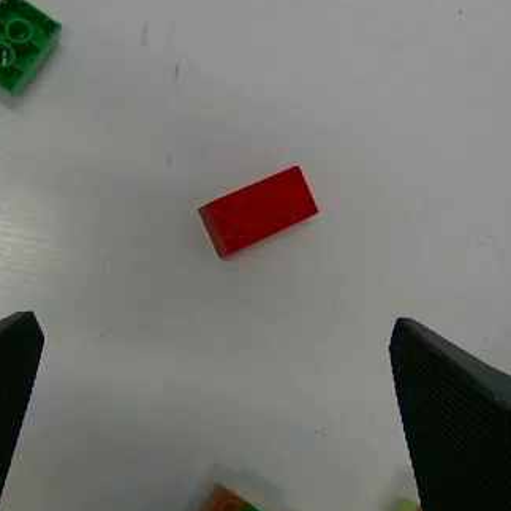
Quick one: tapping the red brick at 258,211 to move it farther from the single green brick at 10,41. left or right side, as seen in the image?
left

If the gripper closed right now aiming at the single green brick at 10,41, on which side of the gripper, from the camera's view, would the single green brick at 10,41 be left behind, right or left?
left

